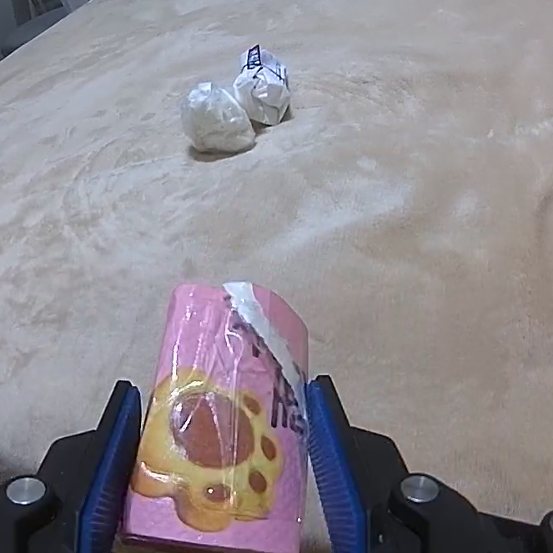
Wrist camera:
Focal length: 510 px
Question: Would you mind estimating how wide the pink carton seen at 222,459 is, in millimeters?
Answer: Somewhere near 35 millimeters.

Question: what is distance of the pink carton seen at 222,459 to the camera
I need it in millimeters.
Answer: It's 98 millimeters away.

